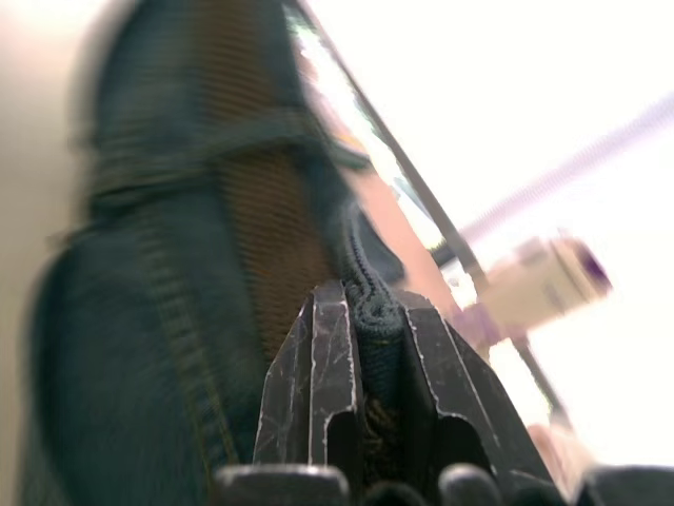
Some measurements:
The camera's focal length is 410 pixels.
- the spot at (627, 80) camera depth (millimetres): 695
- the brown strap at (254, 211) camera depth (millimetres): 142
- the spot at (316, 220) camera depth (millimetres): 129
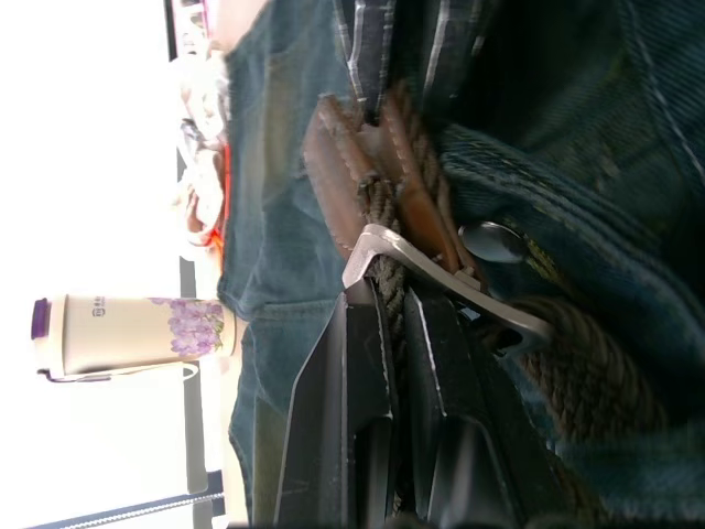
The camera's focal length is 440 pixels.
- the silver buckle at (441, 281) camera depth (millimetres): 83
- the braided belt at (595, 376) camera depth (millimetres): 86
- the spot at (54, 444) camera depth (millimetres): 624
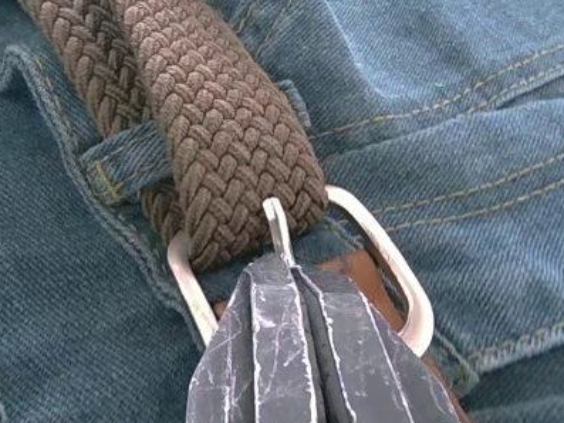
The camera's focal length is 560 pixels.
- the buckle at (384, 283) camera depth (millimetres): 109
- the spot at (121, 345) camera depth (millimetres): 104
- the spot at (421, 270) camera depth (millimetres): 119
